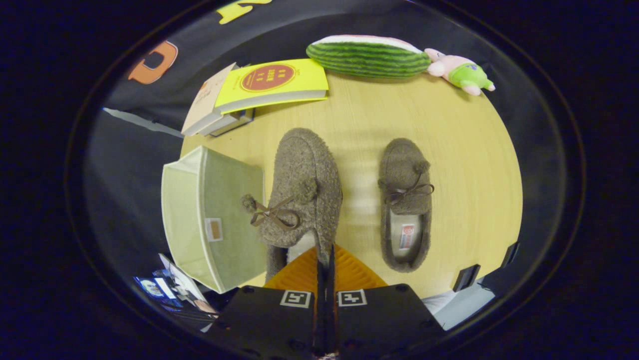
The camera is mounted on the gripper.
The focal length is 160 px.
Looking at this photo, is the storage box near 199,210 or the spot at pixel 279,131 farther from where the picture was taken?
the spot at pixel 279,131

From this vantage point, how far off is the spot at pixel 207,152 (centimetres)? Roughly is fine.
19 centimetres

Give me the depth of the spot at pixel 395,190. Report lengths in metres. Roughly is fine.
0.20 metres

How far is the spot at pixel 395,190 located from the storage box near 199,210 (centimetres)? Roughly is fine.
27 centimetres

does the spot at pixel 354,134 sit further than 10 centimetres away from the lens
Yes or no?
yes

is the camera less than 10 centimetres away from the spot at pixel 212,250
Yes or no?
no

